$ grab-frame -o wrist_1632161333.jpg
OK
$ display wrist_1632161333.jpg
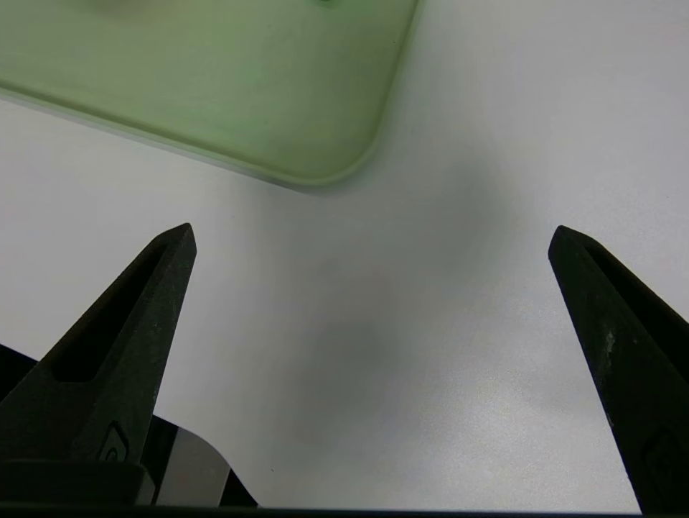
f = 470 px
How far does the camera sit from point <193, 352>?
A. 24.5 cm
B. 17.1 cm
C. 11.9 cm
A. 24.5 cm
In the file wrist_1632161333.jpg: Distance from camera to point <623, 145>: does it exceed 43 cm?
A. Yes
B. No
B. No
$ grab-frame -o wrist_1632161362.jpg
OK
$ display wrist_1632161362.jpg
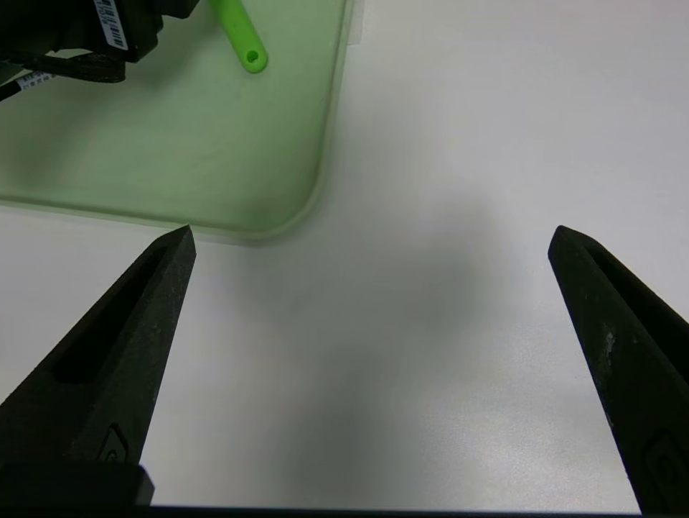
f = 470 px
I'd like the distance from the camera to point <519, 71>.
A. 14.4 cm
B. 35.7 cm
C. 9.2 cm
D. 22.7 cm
D. 22.7 cm
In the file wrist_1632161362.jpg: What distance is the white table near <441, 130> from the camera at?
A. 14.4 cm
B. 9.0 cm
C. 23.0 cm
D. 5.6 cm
C. 23.0 cm
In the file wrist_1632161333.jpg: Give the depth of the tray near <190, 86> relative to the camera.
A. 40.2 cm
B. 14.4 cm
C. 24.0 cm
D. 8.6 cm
C. 24.0 cm
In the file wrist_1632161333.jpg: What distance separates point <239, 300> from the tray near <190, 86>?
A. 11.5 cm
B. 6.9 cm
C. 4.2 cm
A. 11.5 cm
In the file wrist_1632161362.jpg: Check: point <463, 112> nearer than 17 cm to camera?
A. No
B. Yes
A. No
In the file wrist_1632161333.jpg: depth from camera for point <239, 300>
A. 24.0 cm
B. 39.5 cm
A. 24.0 cm
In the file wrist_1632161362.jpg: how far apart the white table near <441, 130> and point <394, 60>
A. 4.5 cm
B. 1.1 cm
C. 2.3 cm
A. 4.5 cm
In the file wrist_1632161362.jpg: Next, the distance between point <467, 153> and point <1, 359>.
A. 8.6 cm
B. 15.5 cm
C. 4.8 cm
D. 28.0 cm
D. 28.0 cm
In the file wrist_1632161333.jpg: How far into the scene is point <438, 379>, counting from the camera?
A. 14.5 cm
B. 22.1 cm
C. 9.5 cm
B. 22.1 cm
